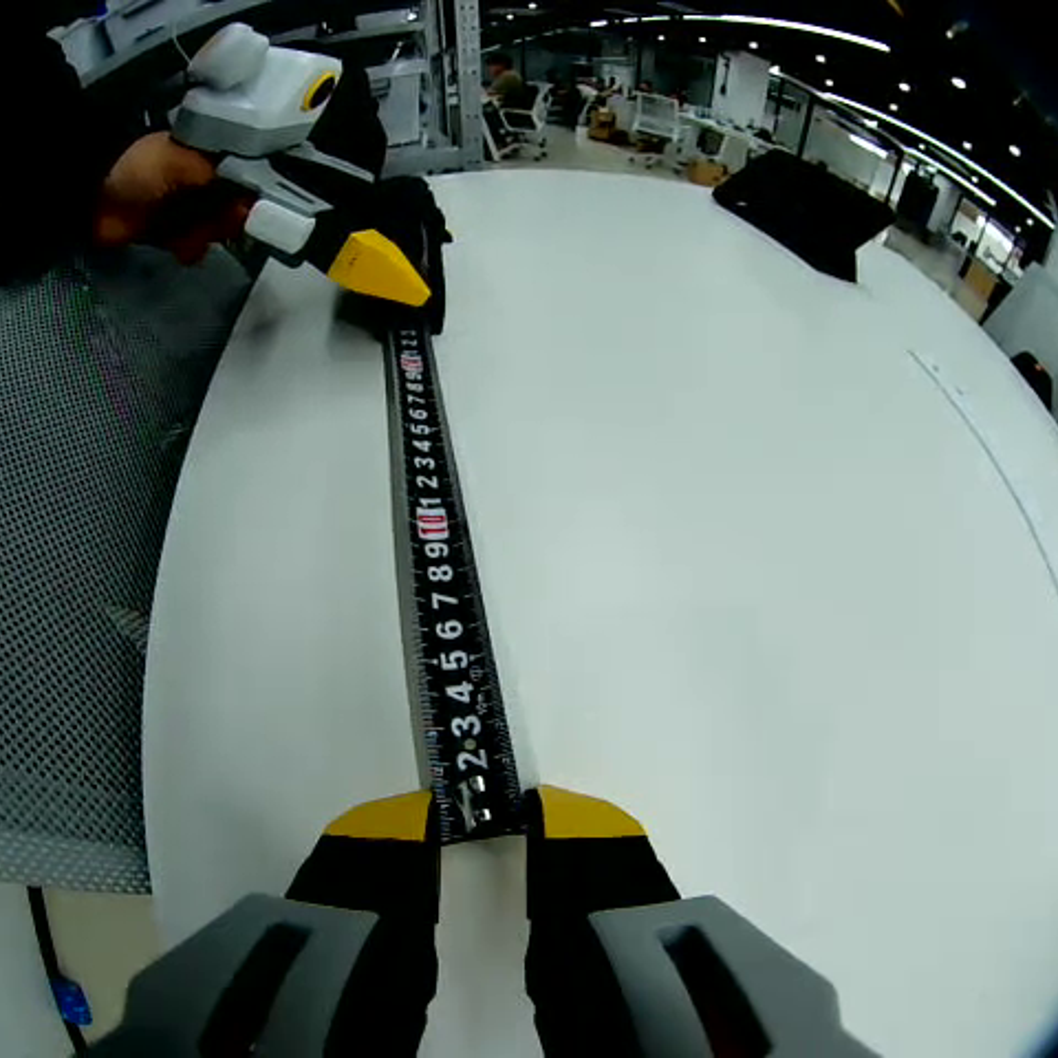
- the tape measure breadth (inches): 1
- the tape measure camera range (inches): 5
